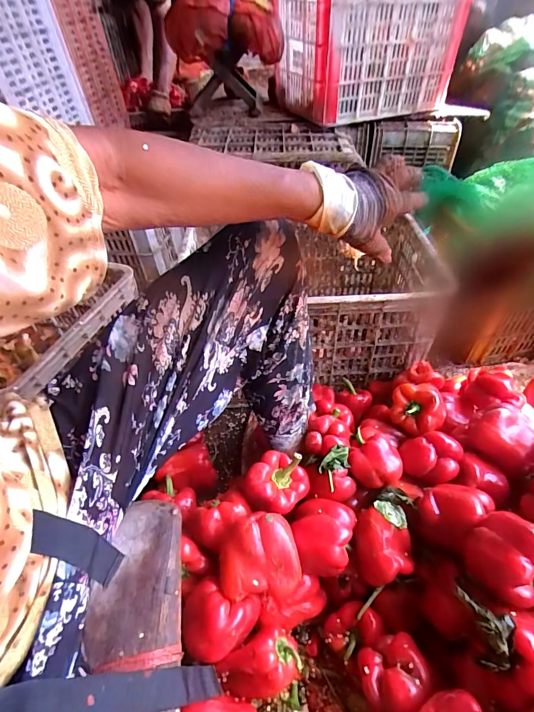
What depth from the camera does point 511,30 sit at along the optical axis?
4.024 ft

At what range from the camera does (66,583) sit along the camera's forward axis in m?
0.283

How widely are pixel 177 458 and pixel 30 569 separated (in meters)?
0.397

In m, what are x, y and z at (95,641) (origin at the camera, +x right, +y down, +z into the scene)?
(-0.171, 0.287, 0.338)

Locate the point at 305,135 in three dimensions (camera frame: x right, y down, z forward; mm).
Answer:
(125, -651, 1183)

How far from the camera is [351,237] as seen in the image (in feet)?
1.368

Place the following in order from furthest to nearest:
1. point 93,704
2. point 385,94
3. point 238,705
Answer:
point 385,94, point 238,705, point 93,704

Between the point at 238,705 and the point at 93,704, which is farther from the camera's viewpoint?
the point at 238,705

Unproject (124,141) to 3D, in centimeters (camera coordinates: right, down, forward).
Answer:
(-10.8, -16.1, 31.0)

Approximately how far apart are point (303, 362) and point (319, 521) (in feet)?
0.762

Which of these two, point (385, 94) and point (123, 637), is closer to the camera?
point (123, 637)

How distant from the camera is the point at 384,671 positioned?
37.6 cm

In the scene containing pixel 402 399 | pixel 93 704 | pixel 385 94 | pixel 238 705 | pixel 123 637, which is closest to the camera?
pixel 93 704

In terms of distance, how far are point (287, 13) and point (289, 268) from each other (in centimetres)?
103.5

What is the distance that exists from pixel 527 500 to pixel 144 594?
502 mm

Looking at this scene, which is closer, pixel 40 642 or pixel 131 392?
pixel 40 642

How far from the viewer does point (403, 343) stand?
73.0 centimetres

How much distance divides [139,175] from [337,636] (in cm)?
59.6

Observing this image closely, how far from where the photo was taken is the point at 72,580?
29.0 centimetres

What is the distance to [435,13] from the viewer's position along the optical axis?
1.125 meters

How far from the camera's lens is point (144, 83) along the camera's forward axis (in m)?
1.831

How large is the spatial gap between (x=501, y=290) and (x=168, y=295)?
0.754 metres

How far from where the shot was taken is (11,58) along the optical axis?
2.988 feet
